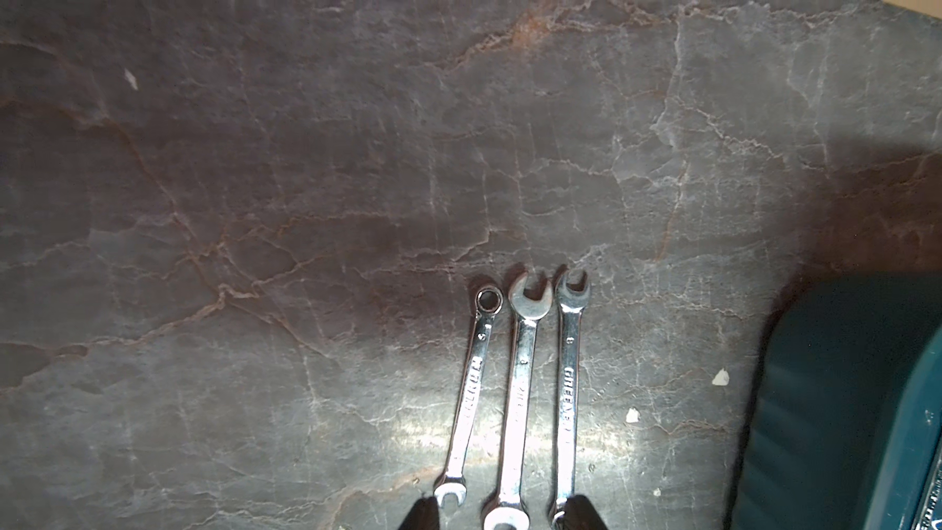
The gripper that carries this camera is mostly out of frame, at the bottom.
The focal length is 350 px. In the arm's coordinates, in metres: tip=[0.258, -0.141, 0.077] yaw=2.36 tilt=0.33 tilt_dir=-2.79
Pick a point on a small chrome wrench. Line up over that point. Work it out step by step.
Small chrome wrench: at (573, 301)
Going straight down, the gripper lands at: (480, 404)
Error right in the picture ≈ 0.041 m
Error up in the picture ≈ 0.044 m
Picture right, in the arm's axes = (cos(yaw), sin(yaw)) = (cos(2.36), sin(2.36)) = (-0.710, 0.704)
Picture up, in the arm's axes = (-sin(yaw), cos(yaw)) = (-0.704, -0.710)
Move = error right × picture right + error up × picture up = 0.041 × (-0.710, 0.704) + 0.044 × (-0.704, -0.710) = (-0.060, -0.002) m
Target = tip + move = (0.258, -0.141) + (-0.060, -0.002) = (0.198, -0.143) m
Distance to move = √((-0.060)² + (-0.002)²) = 0.060 m
Lined up to begin with (within 0.02 m)? 0.060 ≥ 0.02, so no
